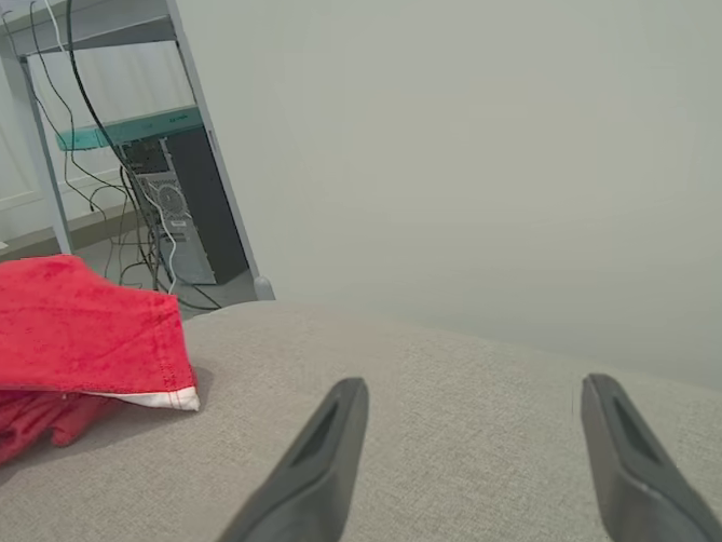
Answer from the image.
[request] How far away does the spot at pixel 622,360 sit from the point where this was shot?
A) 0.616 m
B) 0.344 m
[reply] A)
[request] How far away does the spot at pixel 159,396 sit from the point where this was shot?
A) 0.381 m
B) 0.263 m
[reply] A)
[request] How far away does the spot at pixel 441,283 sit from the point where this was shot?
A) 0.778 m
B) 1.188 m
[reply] A)
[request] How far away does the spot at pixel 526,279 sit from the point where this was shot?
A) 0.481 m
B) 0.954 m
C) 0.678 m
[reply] C)
